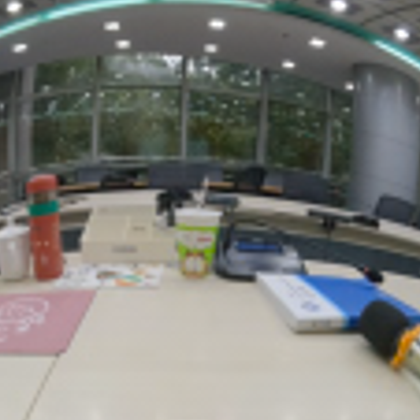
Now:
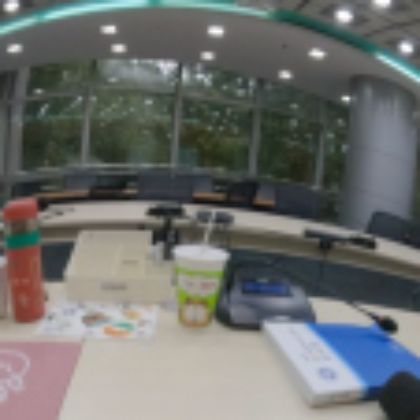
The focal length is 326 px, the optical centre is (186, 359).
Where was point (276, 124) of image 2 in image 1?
[284, 114]
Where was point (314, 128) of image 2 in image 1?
[321, 116]
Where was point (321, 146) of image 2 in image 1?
[328, 134]
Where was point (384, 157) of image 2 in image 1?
[389, 143]
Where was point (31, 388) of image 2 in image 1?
[50, 321]
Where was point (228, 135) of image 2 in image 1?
[237, 127]
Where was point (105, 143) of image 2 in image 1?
[115, 137]
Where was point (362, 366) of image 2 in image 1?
[345, 303]
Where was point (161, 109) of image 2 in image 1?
[169, 102]
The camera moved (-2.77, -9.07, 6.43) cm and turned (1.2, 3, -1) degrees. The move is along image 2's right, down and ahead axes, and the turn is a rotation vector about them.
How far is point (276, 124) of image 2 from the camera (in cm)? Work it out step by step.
Same point in image 1: (284, 114)
Lens distortion: too large to triangulate
Estimated depth ≈ 422.6 cm
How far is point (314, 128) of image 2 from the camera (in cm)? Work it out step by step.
Same point in image 1: (321, 116)
Lens distortion: too large to triangulate
Estimated depth ≈ 423.5 cm
